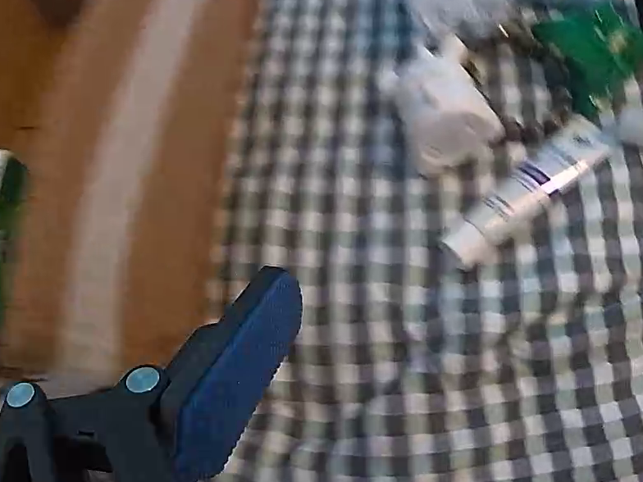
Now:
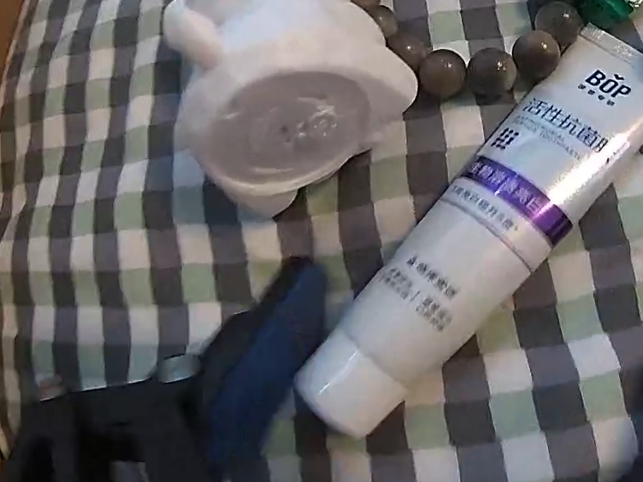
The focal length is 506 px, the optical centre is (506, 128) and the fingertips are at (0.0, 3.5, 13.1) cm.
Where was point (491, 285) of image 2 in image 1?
[527, 211]
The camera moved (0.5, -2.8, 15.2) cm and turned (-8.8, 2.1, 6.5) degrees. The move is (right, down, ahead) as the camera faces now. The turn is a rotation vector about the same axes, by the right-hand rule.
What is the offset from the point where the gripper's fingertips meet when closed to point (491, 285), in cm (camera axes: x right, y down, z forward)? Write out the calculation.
Same point in image 1: (527, 211)
Lens distortion: small
Without the rotation = (527, 211) rotated by (8.8, -2.1, -6.5) degrees = (513, 131)
Disparity in y = 131 - 285 = -154 px
Pixels from centre = 131 - 128 = 3 px
Depth = (focal length * move down - pixels from centre * move ahead) / disparity = (506 * (-2.8) - 3 * 15.2) / (-154) = (-1416.8 - 45.6) / (-154) = -1462.4 / (-154) = 9.5 cm
Right of the camera = (x - centre x) * depth / focal length = (491 - 506) * 9.5 / 506 = -0.3 cm
Down from the camera = (y - centre y) * depth / focal length = (285 - 128) * 9.5 / 506 = 2.9 cm
Offset = (right, down, depth) - fingertips = (-0.3, 2.9, 9.5) - (0.0, 3.5, 13.1) = (-0.3, -0.6, -3.6) cm
Between the fingers? maybe
